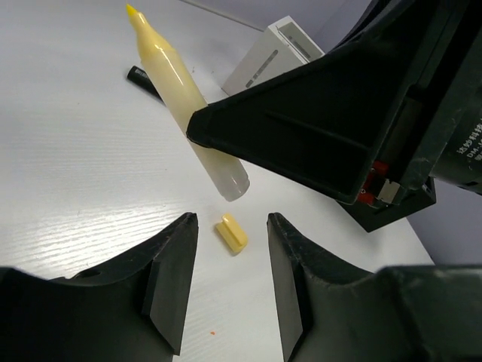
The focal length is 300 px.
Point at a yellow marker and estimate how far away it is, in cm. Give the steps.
Pixel: (235, 237)
Edges: (222, 220), (243, 248)
Span in pixels = √((243 - 222)² + (248 - 220)²) = 35 px
True span ≈ 4.0 cm
Distance = focal length · true span / span in pixels = 300 · 4.0 / 35 = 34.3 cm
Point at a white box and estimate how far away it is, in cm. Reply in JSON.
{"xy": [285, 48], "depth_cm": 42.3}
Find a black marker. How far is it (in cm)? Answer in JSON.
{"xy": [136, 75], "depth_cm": 37.8}
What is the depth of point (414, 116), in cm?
11.6
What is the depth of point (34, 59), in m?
0.314
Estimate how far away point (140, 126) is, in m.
0.356
